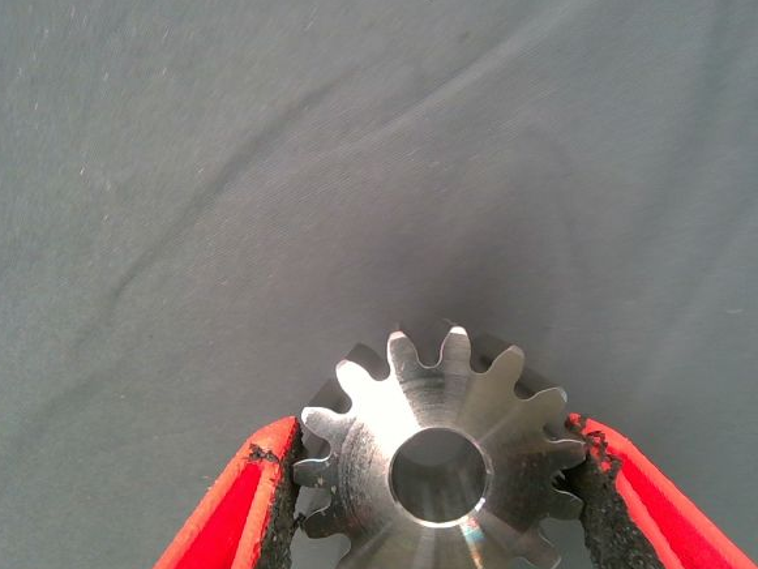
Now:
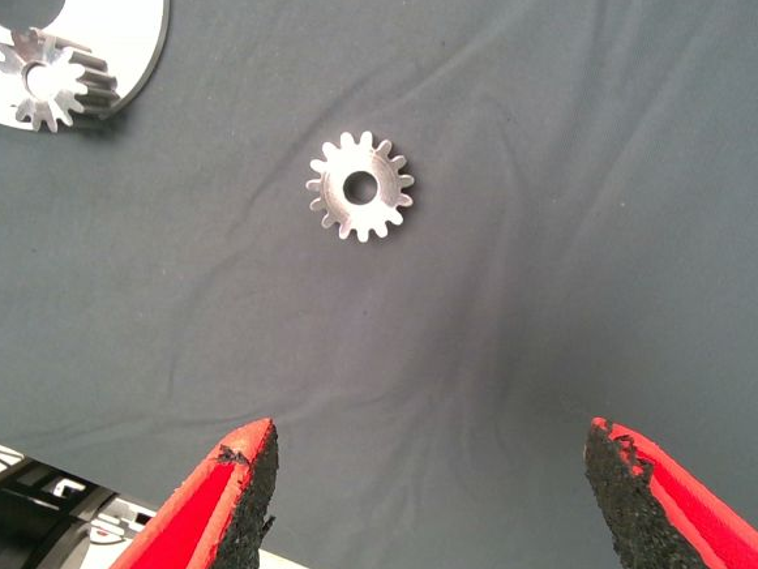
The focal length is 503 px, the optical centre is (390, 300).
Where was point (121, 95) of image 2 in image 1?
out of view
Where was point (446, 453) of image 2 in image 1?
out of view
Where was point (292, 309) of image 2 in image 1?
[191, 473]
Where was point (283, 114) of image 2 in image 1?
[176, 143]
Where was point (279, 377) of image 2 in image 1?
out of view
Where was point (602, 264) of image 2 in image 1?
[698, 401]
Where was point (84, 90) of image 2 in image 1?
out of view
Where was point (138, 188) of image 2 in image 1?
out of view
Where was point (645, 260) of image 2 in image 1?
out of view
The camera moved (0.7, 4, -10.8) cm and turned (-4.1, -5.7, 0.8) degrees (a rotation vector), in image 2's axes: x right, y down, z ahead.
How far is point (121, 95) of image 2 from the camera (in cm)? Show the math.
Same point in image 1: out of view, so can't triangulate
Depth ≈ 24.4 cm
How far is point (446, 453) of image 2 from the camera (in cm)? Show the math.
Same point in image 1: out of view, so can't triangulate
Depth ≈ 30.3 cm
